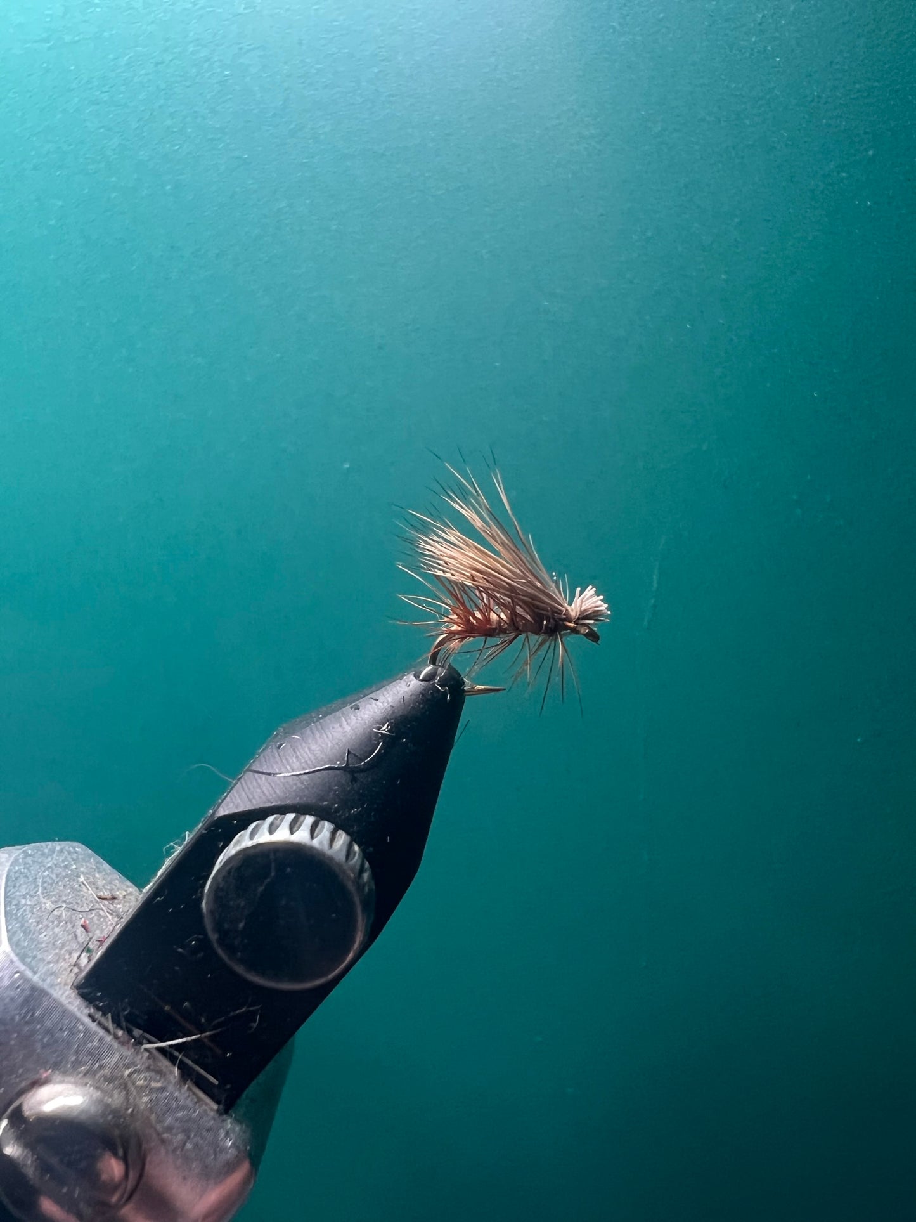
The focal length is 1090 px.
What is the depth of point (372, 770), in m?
0.07
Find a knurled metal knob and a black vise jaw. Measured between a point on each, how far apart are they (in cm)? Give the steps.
Knurled metal knob: pixel (290, 902), depth ≈ 6.4 cm
Black vise jaw: pixel (281, 886), depth ≈ 6.4 cm
Offset in the image plane ≈ 0.1 cm
Depth offset = 6.4 - 6.4 = 0.0 cm
Straight-line distance = √(offset in the image plane² + depth offset²) = √(0.1² + 0.0²) = 0.1 cm
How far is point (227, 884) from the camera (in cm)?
6.4
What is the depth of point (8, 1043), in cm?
6.3
